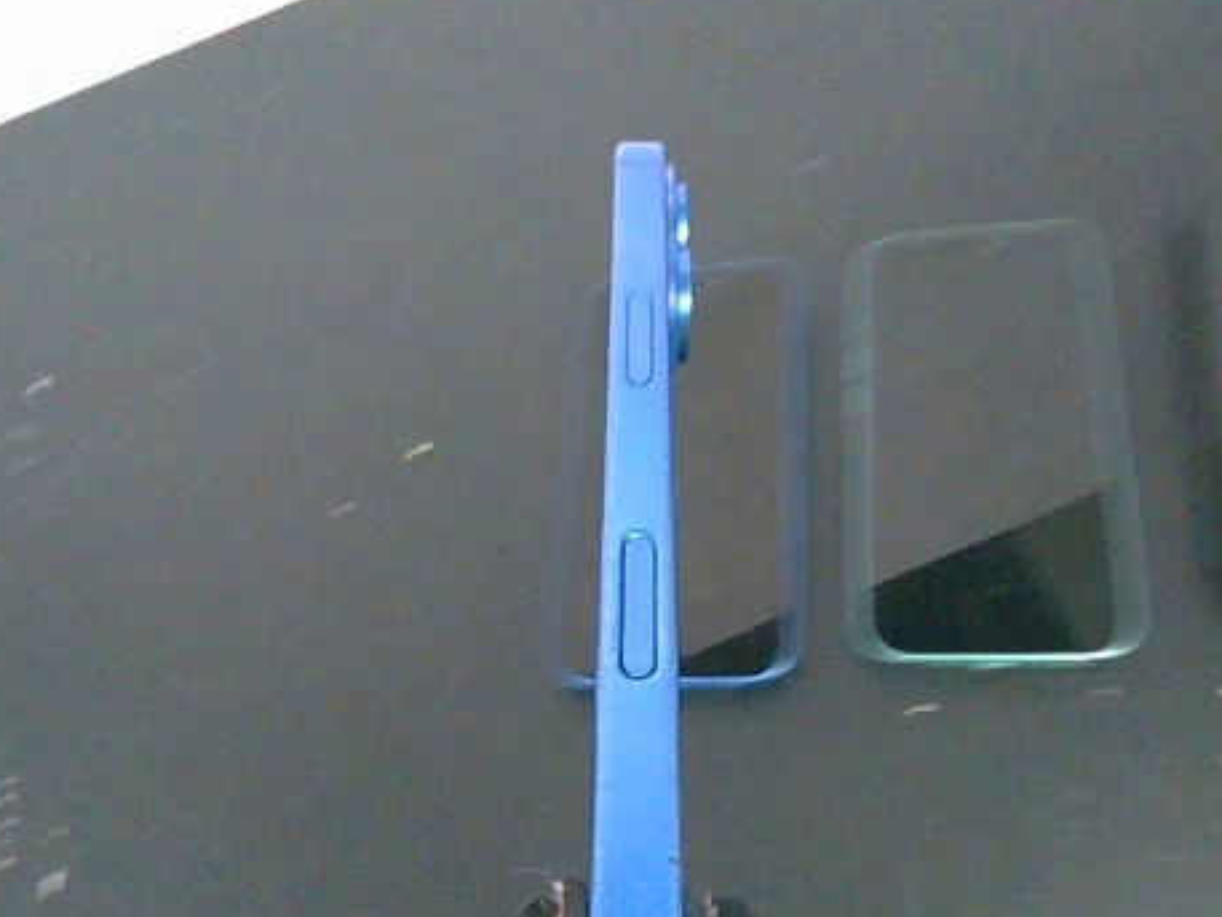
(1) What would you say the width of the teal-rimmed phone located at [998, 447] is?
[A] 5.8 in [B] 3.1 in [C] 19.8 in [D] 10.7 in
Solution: B
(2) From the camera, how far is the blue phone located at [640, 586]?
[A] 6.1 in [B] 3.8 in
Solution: B
